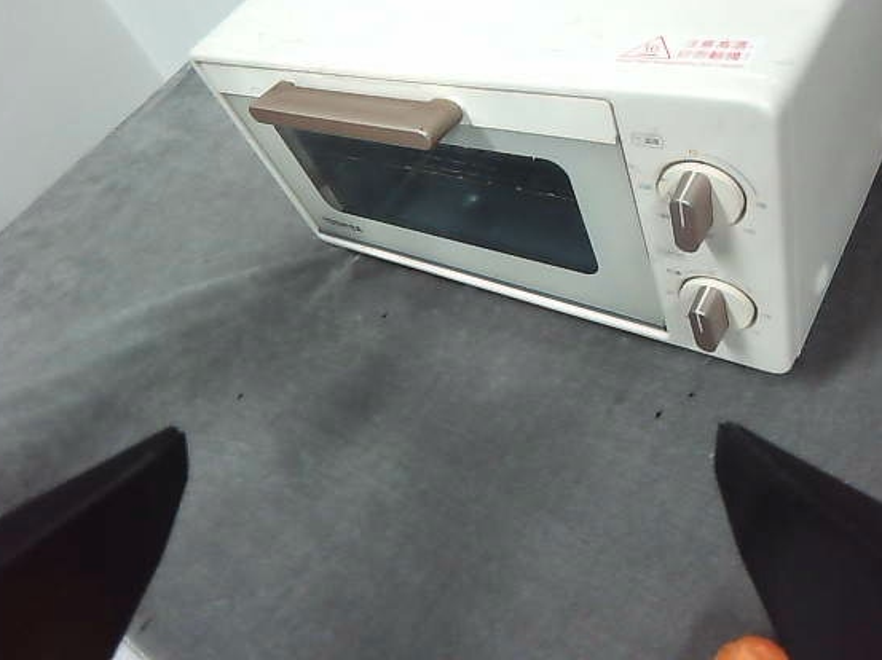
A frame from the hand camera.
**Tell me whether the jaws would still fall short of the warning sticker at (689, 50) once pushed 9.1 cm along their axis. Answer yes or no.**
Yes.

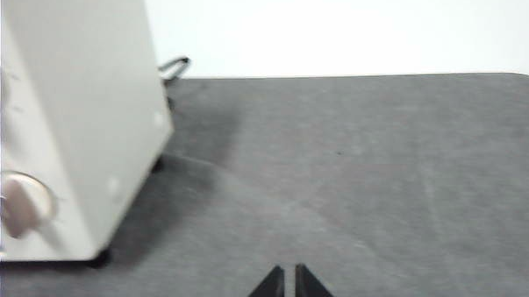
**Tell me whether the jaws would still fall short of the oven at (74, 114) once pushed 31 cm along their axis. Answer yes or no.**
No.

